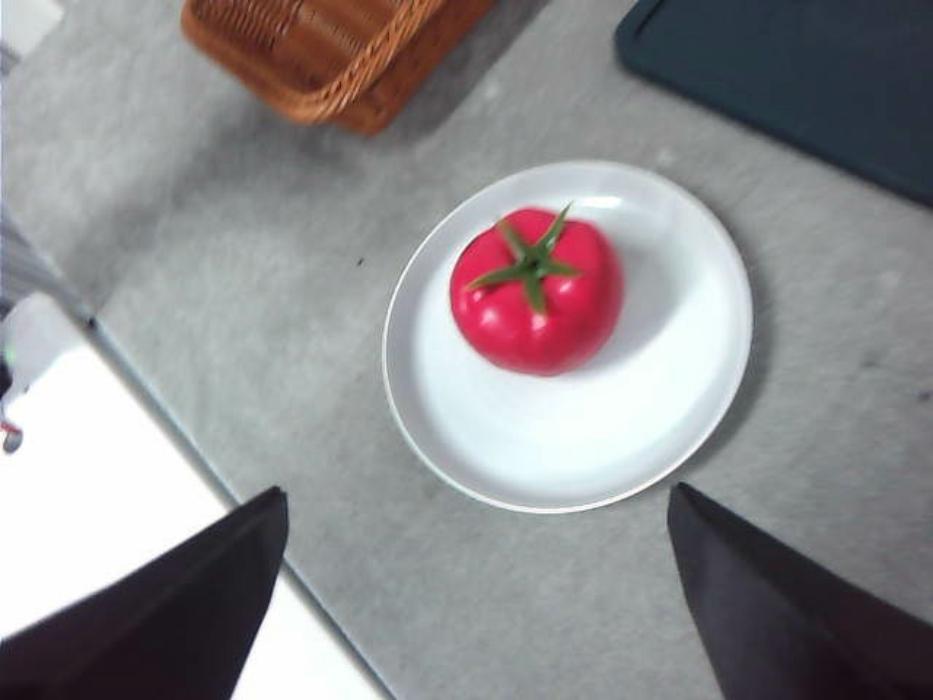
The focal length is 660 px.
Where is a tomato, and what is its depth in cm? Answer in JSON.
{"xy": [535, 283], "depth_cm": 28.3}
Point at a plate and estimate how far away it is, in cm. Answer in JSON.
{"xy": [580, 438], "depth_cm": 31.7}
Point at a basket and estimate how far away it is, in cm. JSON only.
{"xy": [360, 80], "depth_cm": 37.3}
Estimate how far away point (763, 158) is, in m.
0.334
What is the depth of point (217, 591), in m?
0.095
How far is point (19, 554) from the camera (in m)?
0.426
